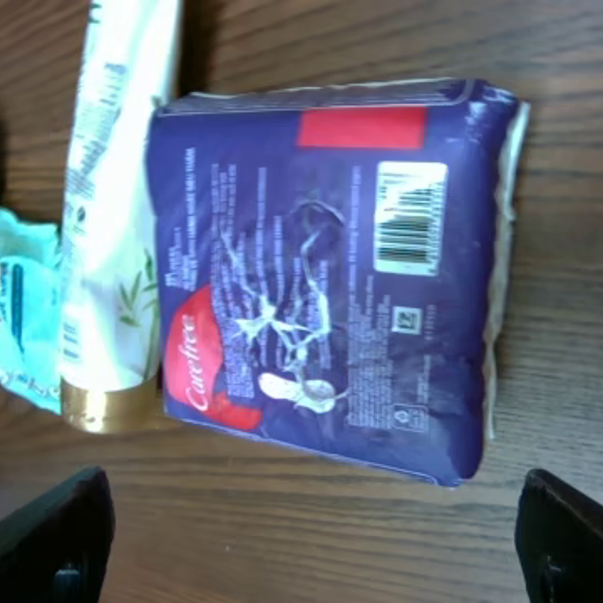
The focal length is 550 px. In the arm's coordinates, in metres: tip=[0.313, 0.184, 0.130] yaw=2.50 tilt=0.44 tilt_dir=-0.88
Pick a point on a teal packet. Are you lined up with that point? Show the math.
Teal packet: pixel (9, 245)
Where the gripper would land: (424, 334)
Gap right in the image ≈ -0.228 m
Gap up in the image ≈ -0.002 m
Image right, in the arm's axes = (cos(yaw), sin(yaw)) = (cos(2.50), sin(2.50)) = (-0.801, 0.598)
Image up, in the arm's axes = (-sin(yaw), cos(yaw)) = (-0.598, -0.801)
Move = gap right × image right + gap up × image up = -0.228 × (-0.801, 0.598) + (-0.002) × (-0.598, -0.801) = (0.184, -0.135) m
Target = tip + move = (0.313, 0.184) + (0.184, -0.135) = (0.497, 0.049) m
Length of the move = √(0.184² + (-0.135)²) = 0.228 m
Lined up (within 0.02 m)? 0.228 ≥ 0.02, so no
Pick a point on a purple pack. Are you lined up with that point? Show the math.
Purple pack: pixel (329, 190)
Where the gripper would land: (424, 334)
Gap right in the image ≈ -0.031 m
Gap up in the image ≈ 0.042 m
Image right, in the arm's axes = (cos(yaw), sin(yaw)) = (cos(2.50), sin(2.50)) = (-0.801, 0.598)
Image up, in the arm's axes = (-sin(yaw), cos(yaw)) = (-0.598, -0.801)
Move = gap right × image right + gap up × image up = -0.031 × (-0.801, 0.598) + 0.042 × (-0.598, -0.801) = (0.000, -0.052) m
Target = tip + move = (0.313, 0.184) + (0.000, -0.052) = (0.313, 0.132) m
Length of the move = √(0.000² + (-0.052)²) = 0.052 m
Lined up (within 0.02 m)? 0.052 ≥ 0.02, so no
